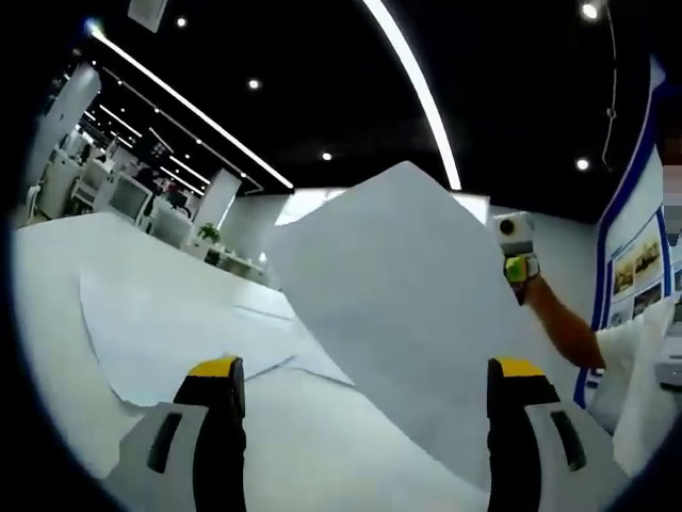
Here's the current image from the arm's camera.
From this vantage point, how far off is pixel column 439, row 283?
~17.7 cm
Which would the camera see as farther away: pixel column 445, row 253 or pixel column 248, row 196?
Pixel column 248, row 196
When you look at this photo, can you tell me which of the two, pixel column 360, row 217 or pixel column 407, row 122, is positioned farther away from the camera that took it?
Pixel column 407, row 122
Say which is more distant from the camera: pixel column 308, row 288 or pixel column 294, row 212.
Pixel column 294, row 212
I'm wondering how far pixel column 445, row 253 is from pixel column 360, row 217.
~8.6 cm
